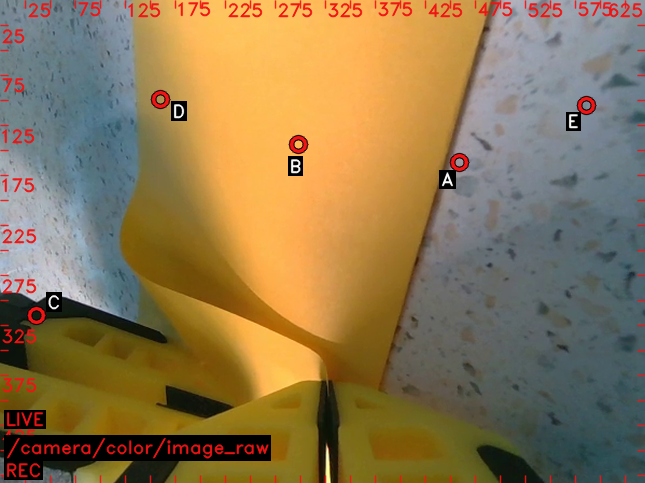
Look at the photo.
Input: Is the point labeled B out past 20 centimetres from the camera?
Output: no
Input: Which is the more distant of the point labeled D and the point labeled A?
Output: The farther one is the point labeled D.
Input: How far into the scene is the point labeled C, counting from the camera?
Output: Looks like 12.1 centimetres.
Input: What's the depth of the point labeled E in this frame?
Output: It's 5.4 centimetres away.
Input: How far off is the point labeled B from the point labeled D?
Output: Straight line: 4.8 centimetres.
